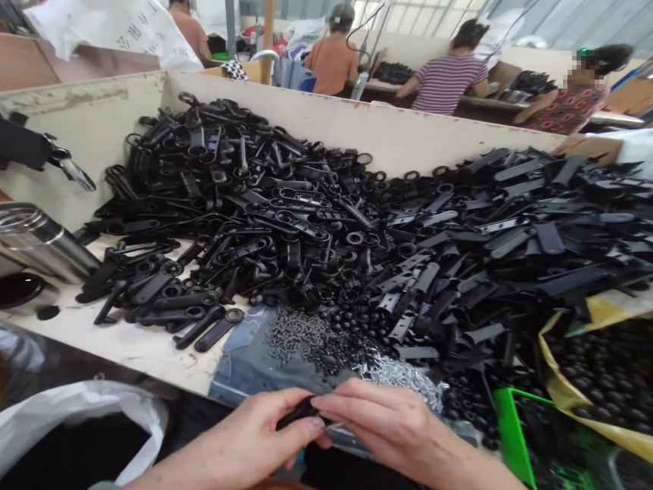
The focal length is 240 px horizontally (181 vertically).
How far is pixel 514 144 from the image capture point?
1.616ft

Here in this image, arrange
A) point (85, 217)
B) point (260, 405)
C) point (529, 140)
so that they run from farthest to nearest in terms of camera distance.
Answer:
point (529, 140) > point (85, 217) > point (260, 405)

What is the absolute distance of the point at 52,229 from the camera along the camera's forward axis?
9.39 inches

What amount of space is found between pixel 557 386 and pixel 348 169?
0.540 meters

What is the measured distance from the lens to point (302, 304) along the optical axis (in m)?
0.385

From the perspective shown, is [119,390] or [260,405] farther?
[119,390]

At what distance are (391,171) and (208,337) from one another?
0.554 meters

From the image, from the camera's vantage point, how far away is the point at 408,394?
9.43 inches

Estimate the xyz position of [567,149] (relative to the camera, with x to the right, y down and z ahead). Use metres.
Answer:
(0.383, -0.208, 0.504)

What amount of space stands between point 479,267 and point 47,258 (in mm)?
664

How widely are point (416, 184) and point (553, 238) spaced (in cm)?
25.3

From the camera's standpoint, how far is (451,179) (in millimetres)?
547

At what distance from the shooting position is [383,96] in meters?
2.820

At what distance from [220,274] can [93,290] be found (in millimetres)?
202

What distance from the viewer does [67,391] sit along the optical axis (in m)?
0.251

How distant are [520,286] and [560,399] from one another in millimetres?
186

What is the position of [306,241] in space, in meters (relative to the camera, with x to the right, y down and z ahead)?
(-0.039, -0.007, 0.394)

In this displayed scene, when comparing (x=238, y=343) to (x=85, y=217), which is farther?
(x=85, y=217)

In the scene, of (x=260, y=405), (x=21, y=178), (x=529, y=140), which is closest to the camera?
(x=260, y=405)

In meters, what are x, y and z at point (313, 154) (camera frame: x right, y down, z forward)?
(-0.035, -0.246, 0.503)

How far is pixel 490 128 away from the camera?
0.483 metres

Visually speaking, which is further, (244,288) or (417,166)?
(417,166)

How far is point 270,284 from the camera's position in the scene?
424 millimetres
